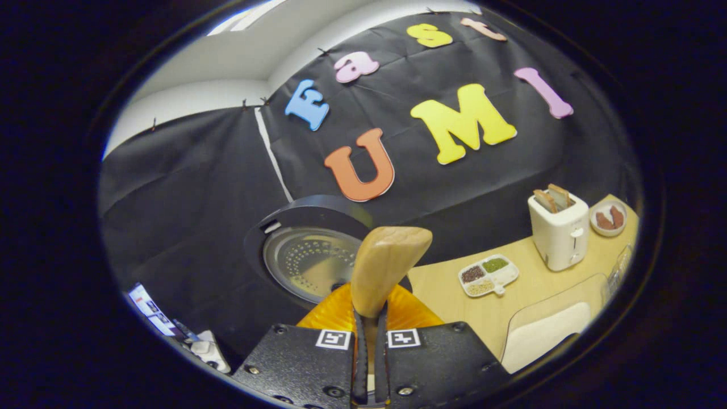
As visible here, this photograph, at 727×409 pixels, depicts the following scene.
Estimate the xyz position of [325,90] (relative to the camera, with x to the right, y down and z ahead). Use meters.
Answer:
(-0.207, -0.679, 0.728)

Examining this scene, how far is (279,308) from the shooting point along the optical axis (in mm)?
845

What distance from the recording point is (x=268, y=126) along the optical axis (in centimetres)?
86.6

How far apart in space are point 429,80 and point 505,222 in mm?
730

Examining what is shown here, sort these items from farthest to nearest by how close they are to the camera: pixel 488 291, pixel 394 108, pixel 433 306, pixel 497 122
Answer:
pixel 394 108, pixel 497 122, pixel 433 306, pixel 488 291

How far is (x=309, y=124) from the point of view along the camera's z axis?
2.584 feet

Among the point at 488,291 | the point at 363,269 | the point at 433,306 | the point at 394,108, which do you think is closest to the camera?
the point at 363,269

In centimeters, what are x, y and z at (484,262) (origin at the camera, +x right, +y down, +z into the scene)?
(38.1, 19.7, 47.8)

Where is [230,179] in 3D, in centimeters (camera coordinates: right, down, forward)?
(-77.2, -19.2, 82.5)

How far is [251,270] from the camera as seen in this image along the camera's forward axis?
870mm

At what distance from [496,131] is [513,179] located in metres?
0.21

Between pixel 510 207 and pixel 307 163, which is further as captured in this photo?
pixel 307 163

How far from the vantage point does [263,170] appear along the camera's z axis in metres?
0.81

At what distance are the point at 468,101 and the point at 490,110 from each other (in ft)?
0.32

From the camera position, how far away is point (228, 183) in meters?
0.83

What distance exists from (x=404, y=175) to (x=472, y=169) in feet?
0.88

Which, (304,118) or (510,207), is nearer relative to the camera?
(510,207)

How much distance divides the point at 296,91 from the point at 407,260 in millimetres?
1126

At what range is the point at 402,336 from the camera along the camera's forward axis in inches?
2.41

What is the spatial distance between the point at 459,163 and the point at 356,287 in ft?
2.20

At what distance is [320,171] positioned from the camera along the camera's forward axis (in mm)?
802

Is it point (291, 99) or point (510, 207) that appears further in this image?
point (291, 99)

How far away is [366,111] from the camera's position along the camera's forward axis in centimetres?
68.6
